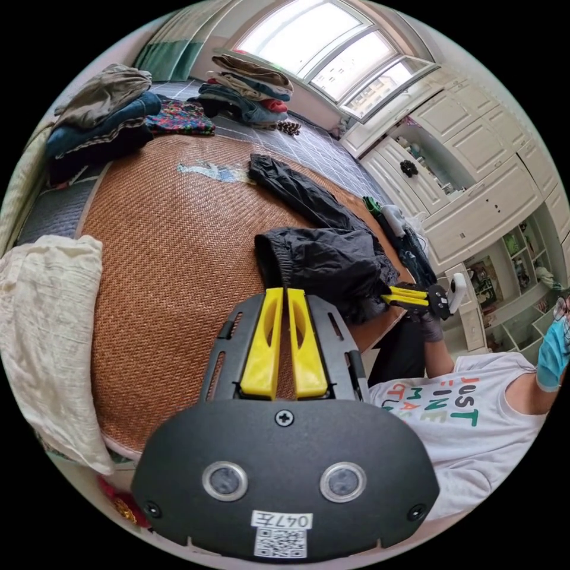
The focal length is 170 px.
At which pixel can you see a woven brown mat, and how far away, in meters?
(166,249), 0.185 meters

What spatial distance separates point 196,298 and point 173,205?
16.8 centimetres

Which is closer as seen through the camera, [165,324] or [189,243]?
[165,324]

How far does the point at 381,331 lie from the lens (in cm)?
44.2

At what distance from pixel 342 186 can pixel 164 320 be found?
42.41 inches

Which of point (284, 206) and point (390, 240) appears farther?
point (390, 240)

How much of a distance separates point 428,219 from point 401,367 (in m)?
1.656

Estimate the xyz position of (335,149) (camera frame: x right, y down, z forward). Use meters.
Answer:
(0.564, -1.635, 1.517)

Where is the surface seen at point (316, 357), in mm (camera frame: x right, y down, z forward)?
(14, 32, 75)

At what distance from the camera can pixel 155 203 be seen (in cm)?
19.5

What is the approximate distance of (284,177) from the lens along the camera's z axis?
15.43 inches

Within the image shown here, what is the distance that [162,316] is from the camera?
0.154 metres

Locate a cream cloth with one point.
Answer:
(47, 332)

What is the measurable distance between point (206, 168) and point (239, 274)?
27.8cm

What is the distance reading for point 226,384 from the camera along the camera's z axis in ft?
0.200

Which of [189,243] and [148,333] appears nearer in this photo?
[148,333]

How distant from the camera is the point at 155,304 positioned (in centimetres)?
15.5

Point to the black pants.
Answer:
(323, 261)

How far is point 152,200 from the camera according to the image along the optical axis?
0.633 ft

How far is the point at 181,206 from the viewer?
0.220 m
